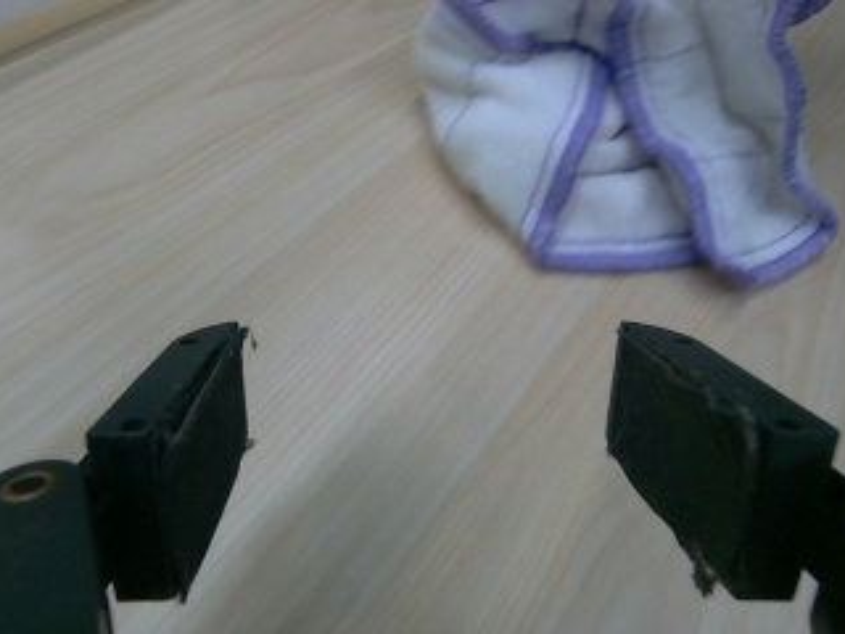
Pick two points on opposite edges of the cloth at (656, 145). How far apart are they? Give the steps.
Actual size ≈ 11.4 cm
Edges: (437, 145), (804, 145)
Apparent size = 804 - 437 = 367 px
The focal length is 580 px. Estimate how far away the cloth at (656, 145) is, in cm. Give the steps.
Depth = focal length * actual size / apparent size = 580 * 11.4 / 367 = 18.0 cm
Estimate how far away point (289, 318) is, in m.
0.16
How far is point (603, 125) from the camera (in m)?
0.18
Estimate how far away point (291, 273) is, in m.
0.17
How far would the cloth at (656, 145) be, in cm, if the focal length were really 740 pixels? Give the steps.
Depth = focal length * actual size / apparent size = 740 * 11.4 / 367 = 23.0 cm
